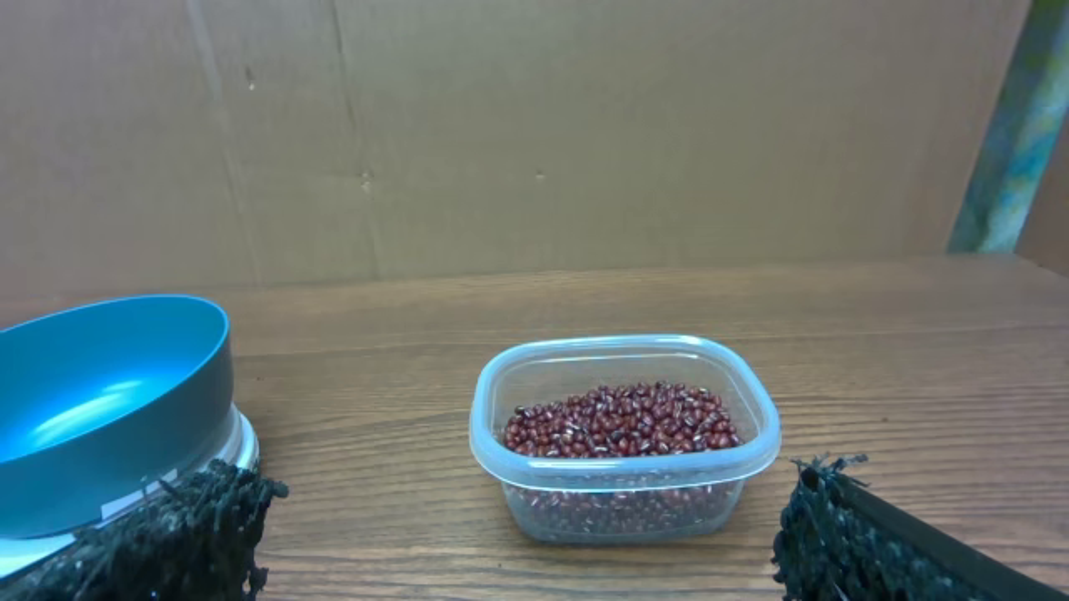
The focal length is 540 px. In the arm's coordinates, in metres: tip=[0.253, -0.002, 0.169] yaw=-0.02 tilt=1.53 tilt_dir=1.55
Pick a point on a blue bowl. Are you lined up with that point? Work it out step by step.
Blue bowl: pixel (102, 406)
Where the gripper would land if lowered vertically: below the picture
Gap right in the picture ~ -0.293 m
Gap up in the picture ~ 0.215 m
Picture right, in the arm's axes = (cos(yaw), sin(yaw)) = (cos(-0.02), sin(-0.02)) = (1.000, -0.020)
Picture up, in the arm's axes = (-sin(yaw), cos(yaw)) = (0.020, 1.000)
Move = gap right * picture right + gap up * picture up = -0.293 * (1.000, -0.020) + 0.215 * (0.020, 1.000) = (-0.289, 0.221) m
Goal = tip + move = (0.253, -0.002) + (-0.289, 0.221) = (-0.036, 0.219) m
Distance to move = sqrt((-0.289)**2 + 0.221**2) = 0.364 m
Lined up (within 0.02 m)? 0.364 >= 0.02, so no
